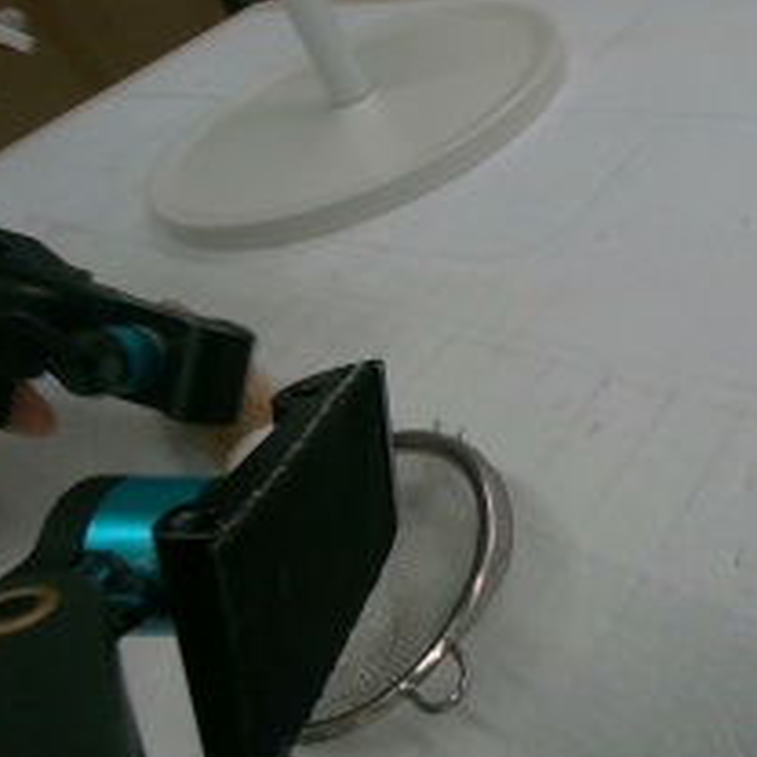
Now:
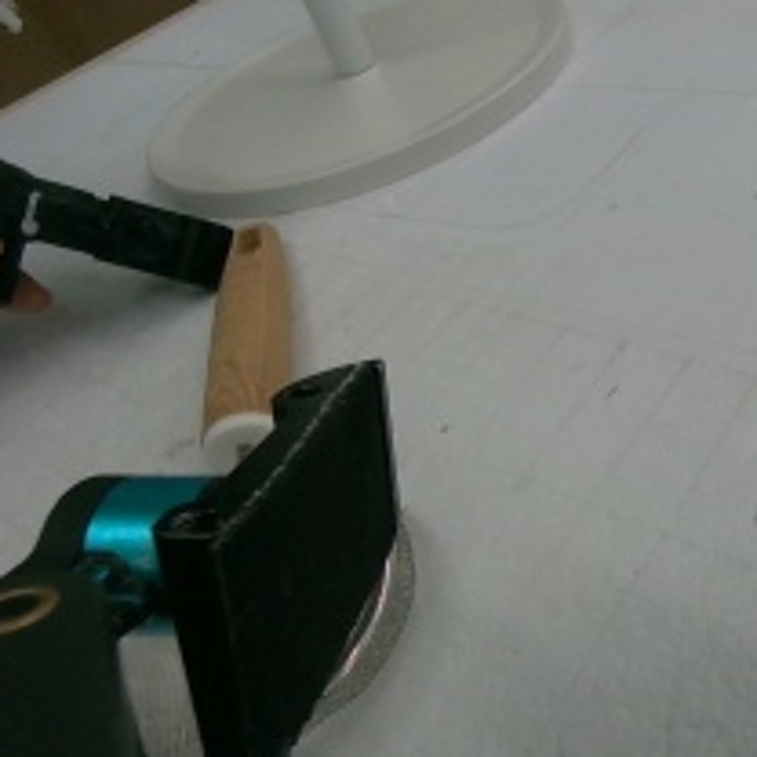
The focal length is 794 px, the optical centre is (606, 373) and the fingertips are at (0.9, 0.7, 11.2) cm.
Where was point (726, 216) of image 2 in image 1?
[714, 243]
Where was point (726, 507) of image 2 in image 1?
[707, 550]
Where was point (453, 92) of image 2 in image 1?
[445, 120]
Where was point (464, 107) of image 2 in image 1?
[456, 135]
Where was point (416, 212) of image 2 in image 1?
[408, 243]
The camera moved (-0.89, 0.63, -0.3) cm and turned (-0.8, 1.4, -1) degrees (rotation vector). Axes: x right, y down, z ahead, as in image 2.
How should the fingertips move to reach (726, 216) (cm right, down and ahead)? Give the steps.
In image 1: (714, 243)
Lens distortion: small
Without the rotation = (714, 243) rotated by (0.8, -1.4, 1) degrees = (697, 234)
Shift in x = 697 − 726 = -29 px
Pixels from centre = 697 − 606 = 91 px
Depth = (focal length × move right − pixels from centre × move ahead) / shift = (794 × (-0.89) − 91 × (-0.3)) / (-29) = (-706.66 − (-27.3)) / (-29) = -679.36 / (-29) = 23.4 cm
Right of the camera = (x − centre x) × depth / focal length = (726 − 606) × 23.4 / 794 = 3.5 cm
Down from the camera = (y − centre y) × depth / focal length = (216 − 373) × 23.4 / 794 = -4.6 cm
From the fingertips = (right, down, depth) − fingertips = (3.5, -4.6, 23.4) − (0.9, 0.7, 11.2) = (2.6, -5.3, 12.2) cm
Between the fingers? no
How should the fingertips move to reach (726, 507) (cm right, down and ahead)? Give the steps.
In image 1: (707, 550)
Lens distortion: small
Without the rotation = (707, 550) rotated by (0.8, -1.4, 1) degrees = (684, 539)
Shift in x = 684 − 726 = -42 px
Pixels from centre = 684 − 606 = 78 px
Depth = (focal length × move right − pixels from centre × move ahead) / shift = (794 × (-0.89) − 78 × (-0.3)) / (-42) = (-706.66 − (-23.4)) / (-42) = -683.26 / (-42) = 16.3 cm
Right of the camera = (x − centre x) × depth / focal length = (726 − 606) × 16.3 / 794 = 2.5 cm
Down from the camera = (y − centre y) × depth / focal length = (507 − 373) × 16.3 / 794 = 2.8 cm
From the fingertips = (right, down, depth) − fingertips = (2.5, 2.8, 16.3) − (0.9, 0.7, 11.2) = (1.6, 2.1, 5.1) cm
Between the fingers? no
